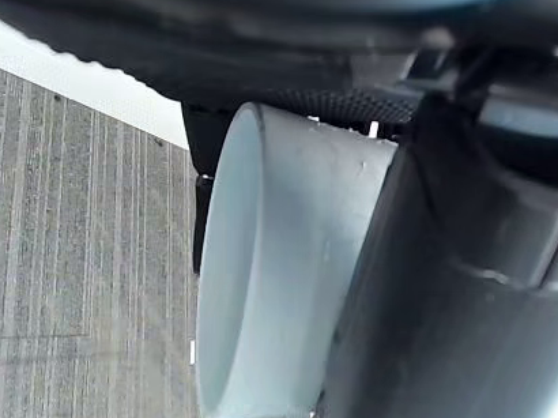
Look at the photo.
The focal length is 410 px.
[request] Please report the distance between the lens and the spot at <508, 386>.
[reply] about 5.6 cm
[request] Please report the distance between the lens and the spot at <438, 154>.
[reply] about 5.3 cm
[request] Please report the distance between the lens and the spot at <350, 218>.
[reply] about 8.7 cm
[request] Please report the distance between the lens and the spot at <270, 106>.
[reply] about 10.3 cm
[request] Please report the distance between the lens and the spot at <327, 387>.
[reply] about 7.8 cm
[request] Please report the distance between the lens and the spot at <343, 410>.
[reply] about 7.0 cm
